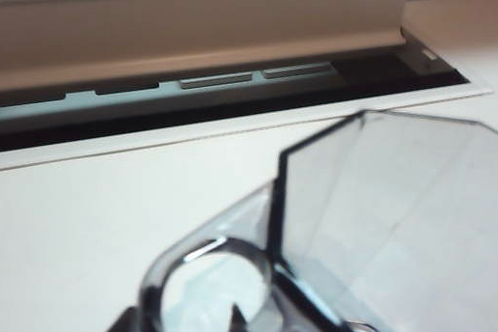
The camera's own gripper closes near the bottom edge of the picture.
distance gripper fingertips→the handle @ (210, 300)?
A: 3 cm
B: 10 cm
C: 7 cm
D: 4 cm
B

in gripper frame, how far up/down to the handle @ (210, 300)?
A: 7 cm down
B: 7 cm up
A

